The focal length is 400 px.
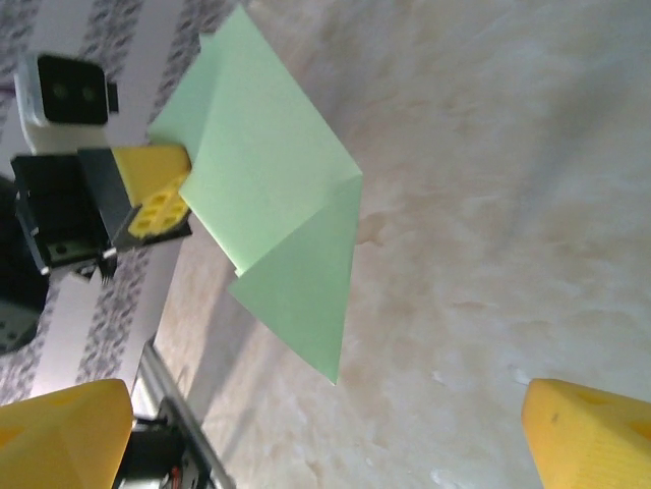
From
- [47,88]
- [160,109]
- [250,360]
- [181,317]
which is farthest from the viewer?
[160,109]

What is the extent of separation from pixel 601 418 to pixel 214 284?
21.18 inches

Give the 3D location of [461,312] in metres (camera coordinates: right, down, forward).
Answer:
(0.081, 0.038, 0.238)

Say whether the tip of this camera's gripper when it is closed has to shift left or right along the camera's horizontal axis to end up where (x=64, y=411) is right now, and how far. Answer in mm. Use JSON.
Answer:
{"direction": "left", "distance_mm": 50}

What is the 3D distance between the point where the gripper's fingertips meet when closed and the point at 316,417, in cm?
24.9

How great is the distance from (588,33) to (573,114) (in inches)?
1.81

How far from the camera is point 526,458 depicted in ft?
0.623

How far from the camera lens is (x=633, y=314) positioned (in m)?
0.169

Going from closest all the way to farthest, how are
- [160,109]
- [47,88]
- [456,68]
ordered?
[47,88] < [456,68] < [160,109]

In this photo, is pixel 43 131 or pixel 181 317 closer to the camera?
pixel 43 131

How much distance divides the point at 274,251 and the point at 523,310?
0.135 m

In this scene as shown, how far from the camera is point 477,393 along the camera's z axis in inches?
8.55

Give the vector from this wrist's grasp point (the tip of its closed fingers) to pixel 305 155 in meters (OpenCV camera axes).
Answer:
(-0.011, -0.082, 0.105)

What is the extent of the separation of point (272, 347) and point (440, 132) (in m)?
0.255

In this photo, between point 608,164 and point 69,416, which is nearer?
point 69,416

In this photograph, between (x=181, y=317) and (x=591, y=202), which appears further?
(x=181, y=317)

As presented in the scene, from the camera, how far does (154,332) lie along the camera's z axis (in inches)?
31.59

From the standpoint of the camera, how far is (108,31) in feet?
2.275

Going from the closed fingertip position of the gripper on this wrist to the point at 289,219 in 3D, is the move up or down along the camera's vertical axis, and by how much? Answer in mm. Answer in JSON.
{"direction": "up", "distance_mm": 51}

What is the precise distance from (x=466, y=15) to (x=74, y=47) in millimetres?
673

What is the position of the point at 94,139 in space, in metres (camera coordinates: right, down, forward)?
(-0.156, -0.074, 0.266)

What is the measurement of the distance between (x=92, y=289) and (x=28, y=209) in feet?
1.896

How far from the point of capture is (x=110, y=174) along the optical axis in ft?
0.716

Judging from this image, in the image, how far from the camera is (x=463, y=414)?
22.1 cm

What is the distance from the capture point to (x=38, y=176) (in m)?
0.226

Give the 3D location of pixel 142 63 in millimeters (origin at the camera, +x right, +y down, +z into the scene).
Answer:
(-336, -340, 729)

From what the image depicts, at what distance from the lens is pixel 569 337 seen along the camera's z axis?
0.187m
